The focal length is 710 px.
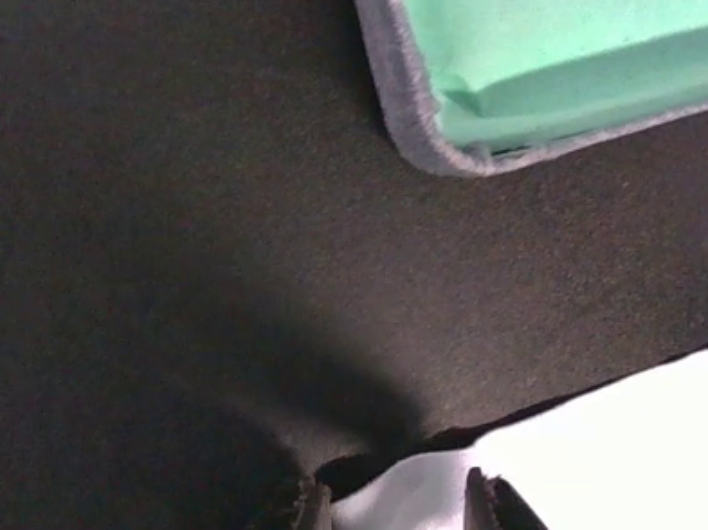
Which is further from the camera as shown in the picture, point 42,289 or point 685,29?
point 685,29

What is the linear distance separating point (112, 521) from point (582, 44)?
3.67 inches

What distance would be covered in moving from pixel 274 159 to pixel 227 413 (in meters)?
0.034

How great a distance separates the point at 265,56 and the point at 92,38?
0.021m

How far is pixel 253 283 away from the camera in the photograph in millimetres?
94

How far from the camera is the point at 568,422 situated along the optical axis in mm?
110

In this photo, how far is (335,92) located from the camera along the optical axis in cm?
9.5

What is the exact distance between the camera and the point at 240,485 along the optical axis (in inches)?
3.76

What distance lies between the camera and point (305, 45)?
0.093 m

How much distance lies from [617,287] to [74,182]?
80 millimetres

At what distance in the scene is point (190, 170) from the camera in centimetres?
9.0

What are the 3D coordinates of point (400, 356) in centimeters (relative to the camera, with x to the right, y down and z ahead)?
(0.7, 1.3, 10.1)

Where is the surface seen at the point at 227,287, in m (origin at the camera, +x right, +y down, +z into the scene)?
(-0.016, 0.003, 0.093)

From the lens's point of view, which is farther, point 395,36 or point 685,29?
point 685,29

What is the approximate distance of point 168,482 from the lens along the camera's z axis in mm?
93

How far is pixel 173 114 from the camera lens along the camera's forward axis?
0.089 m
